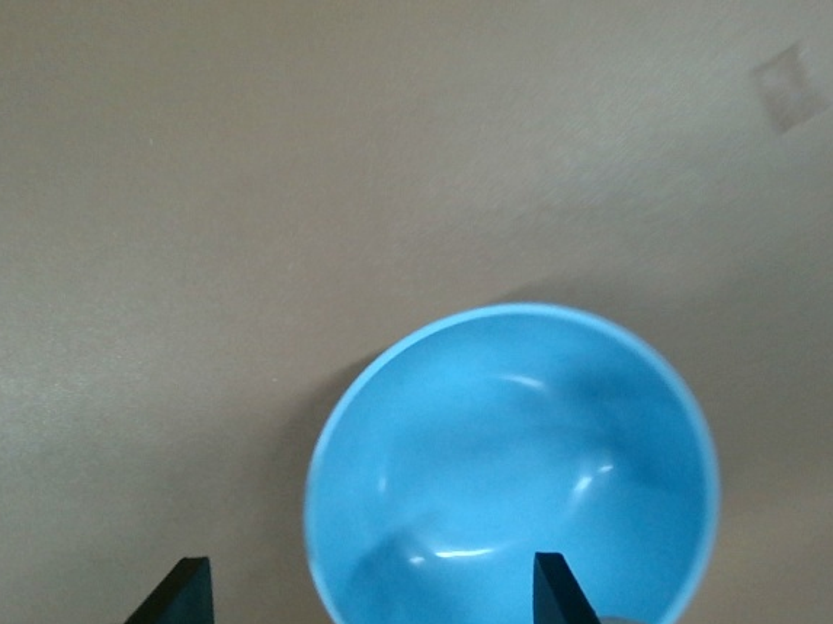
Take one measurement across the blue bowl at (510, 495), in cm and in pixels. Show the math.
Real size ≈ 13.5 cm
Edge pixels: (314, 583), (700, 410)
Size in the image = √((700 - 314)² + (583 - 410)²) = 423 px
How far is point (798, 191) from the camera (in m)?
0.234
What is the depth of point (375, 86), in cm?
21.8
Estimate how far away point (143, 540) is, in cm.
22.6
